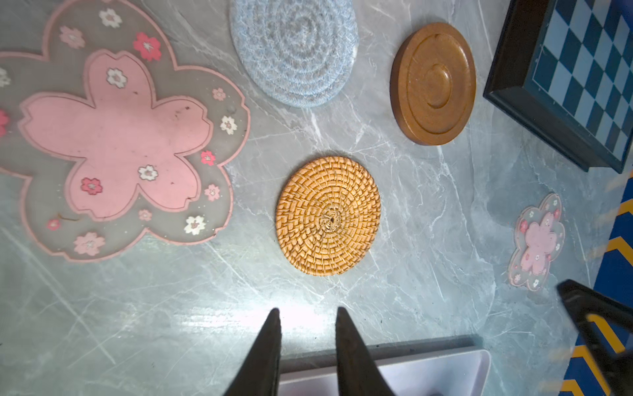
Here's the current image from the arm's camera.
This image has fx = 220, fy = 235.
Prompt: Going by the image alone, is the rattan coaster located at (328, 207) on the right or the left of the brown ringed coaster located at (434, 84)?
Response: left

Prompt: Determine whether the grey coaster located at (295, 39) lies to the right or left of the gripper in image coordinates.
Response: left

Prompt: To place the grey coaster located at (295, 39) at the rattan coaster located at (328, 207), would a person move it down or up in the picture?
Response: down

